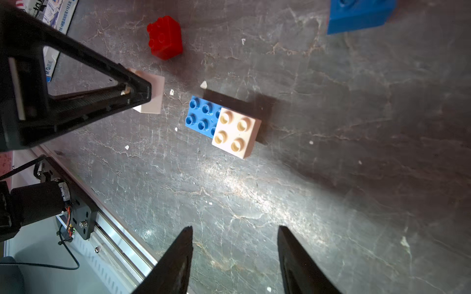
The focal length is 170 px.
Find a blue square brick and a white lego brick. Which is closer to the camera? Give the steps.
Blue square brick: at (202, 118), depth ≈ 17.0 cm
White lego brick: at (238, 127), depth ≈ 13.1 cm
Depths: 13.1 < 17.0
Answer: white lego brick
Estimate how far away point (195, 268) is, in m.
0.212
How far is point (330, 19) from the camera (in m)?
0.104
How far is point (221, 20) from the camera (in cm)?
17.4
